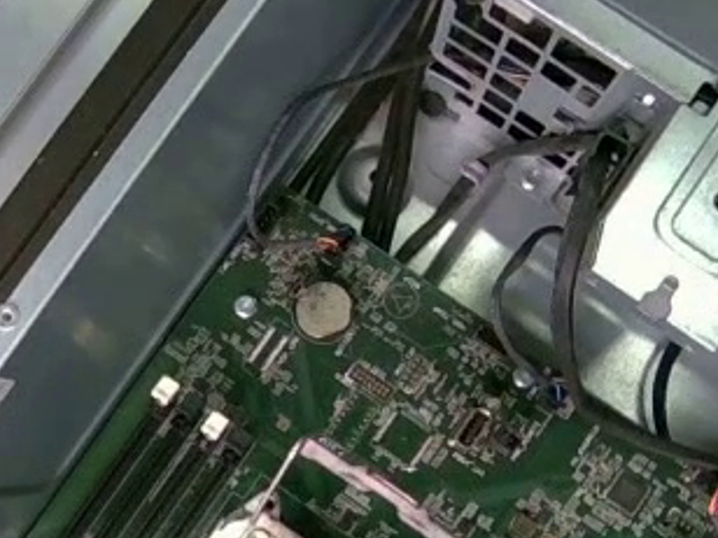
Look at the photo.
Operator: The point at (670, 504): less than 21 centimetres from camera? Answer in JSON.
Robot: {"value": false}
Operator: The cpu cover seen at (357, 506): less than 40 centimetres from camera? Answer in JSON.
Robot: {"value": true}
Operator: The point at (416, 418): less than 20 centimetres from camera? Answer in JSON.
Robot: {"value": false}
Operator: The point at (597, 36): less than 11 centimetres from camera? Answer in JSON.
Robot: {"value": false}
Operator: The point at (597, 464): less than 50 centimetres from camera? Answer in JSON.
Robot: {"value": true}
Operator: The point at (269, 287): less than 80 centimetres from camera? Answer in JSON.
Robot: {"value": true}
